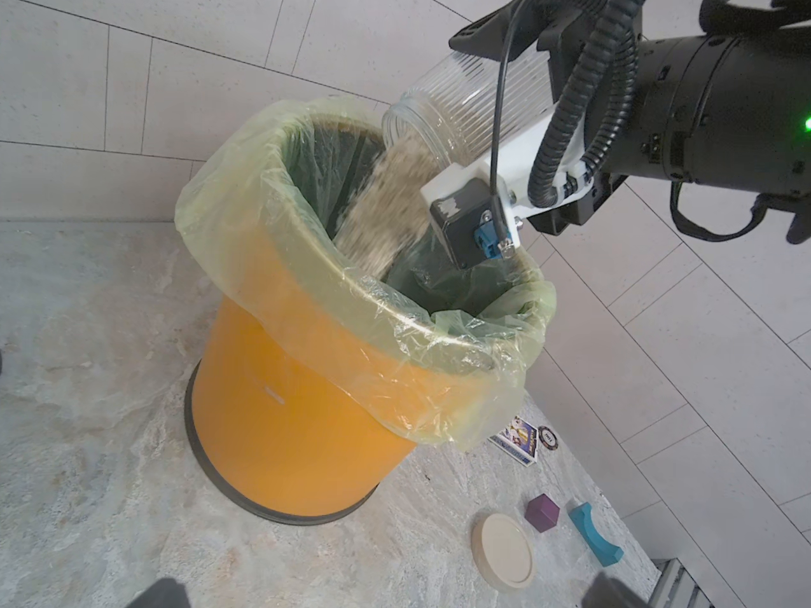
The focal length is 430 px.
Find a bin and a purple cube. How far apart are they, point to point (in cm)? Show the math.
Bin: at (351, 368), depth ≈ 25.7 cm
Purple cube: at (542, 514), depth ≈ 54.7 cm
Gap across the image ≈ 28.7 cm
Depth gap = 54.7 − 25.7 = 29.0 cm
Total distance = √(gap across the image² + depth gap²) = √(28.7² + 29.0²) = 40.8 cm
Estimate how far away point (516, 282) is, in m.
0.343
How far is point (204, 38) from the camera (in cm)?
43.9
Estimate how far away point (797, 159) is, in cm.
18.1
